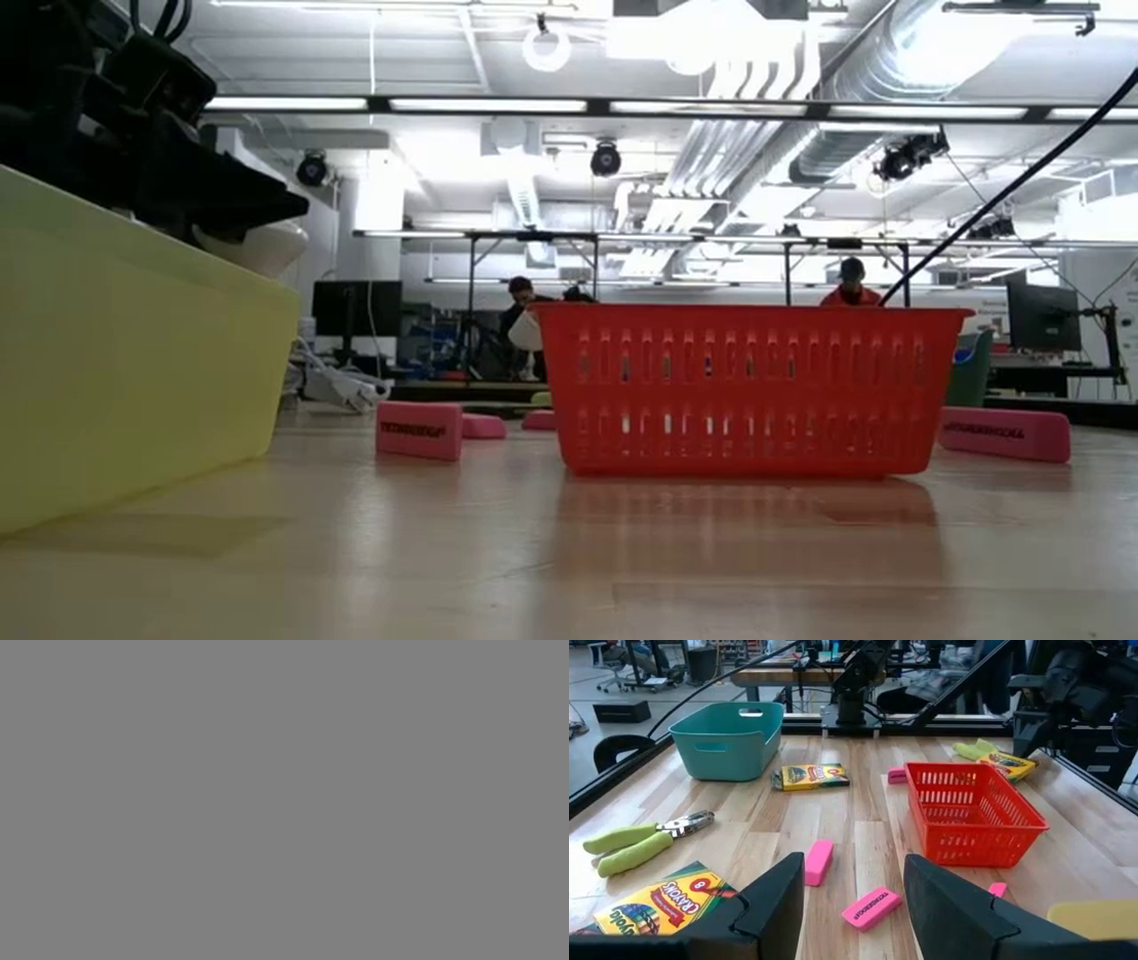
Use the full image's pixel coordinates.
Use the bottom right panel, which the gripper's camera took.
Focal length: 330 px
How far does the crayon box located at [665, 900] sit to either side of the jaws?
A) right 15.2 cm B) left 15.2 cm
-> B) left 15.2 cm
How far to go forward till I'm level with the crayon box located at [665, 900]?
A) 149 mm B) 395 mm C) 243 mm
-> A) 149 mm
